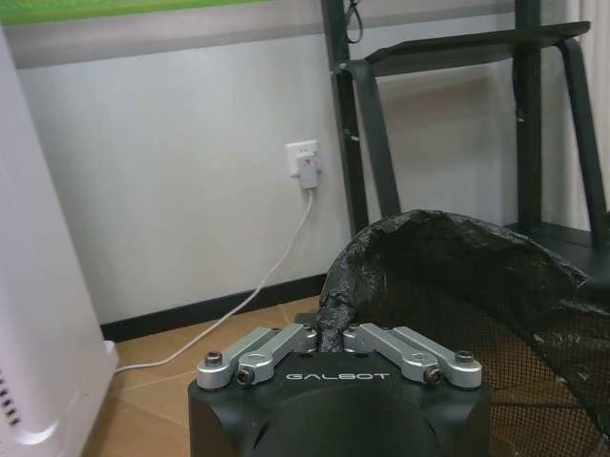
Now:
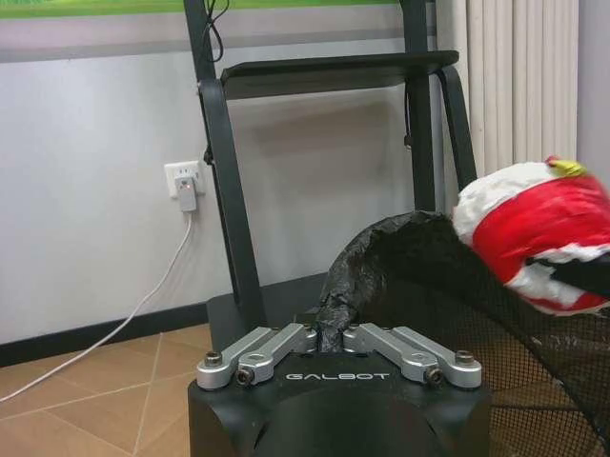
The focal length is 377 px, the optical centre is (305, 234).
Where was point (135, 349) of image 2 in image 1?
[265, 318]
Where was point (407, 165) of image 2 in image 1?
[505, 139]
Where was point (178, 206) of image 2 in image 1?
[298, 183]
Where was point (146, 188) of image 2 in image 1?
[271, 167]
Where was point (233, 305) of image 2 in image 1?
hidden
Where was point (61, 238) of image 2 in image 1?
[196, 216]
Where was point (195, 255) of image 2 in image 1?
[313, 230]
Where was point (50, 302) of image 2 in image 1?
[186, 275]
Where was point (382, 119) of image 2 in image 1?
[484, 94]
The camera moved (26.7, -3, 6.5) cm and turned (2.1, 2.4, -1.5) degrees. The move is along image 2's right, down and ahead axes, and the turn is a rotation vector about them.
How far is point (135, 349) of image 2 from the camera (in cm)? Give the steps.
Match in image 1: (265, 318)
Lens distortion: small
Without the rotation = (265, 318) rotated by (-2.1, -2.4, 1.5) degrees = (246, 332)
Parallax in x = 246 − 135 = 111 px
Pixels from centre = 246 − 305 = -59 px
Depth = (focal length × move right − pixels from centre × move ahead) / parallax = (377 × 26.7 − (-59) × 6.5) / 111 = (10065.9 − (-383.5)) / 111 = 10449.4 / 111 = 94.1 cm
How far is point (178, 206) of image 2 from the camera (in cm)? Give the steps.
Match in image 1: (298, 183)
Lens distortion: small
Without the rotation = (298, 183) rotated by (-2.1, -2.4, 1.5) degrees = (283, 197)
Parallax in x = 283 − 178 = 105 px
Pixels from centre = 283 − 305 = -22 px
Depth = (focal length × move right − pixels from centre × move ahead) / parallax = (377 × 26.7 − (-22) × 6.5) / 105 = (10065.9 − (-143)) / 105 = 10208.9 / 105 = 97.2 cm
